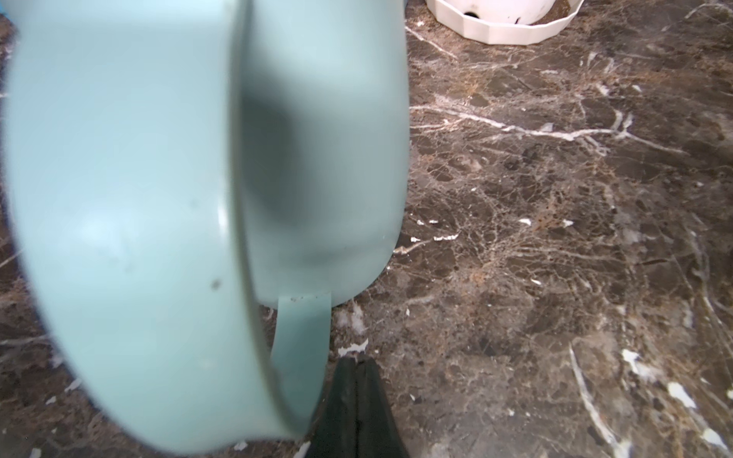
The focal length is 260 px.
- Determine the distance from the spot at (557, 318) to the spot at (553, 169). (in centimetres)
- 10.7 cm.
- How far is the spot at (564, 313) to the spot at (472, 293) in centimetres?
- 5.6 cm.
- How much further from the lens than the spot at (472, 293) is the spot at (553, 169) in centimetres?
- 3.7 cm.
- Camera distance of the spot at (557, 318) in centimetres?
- 16.3 cm.
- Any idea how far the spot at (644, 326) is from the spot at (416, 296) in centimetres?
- 13.6 cm.
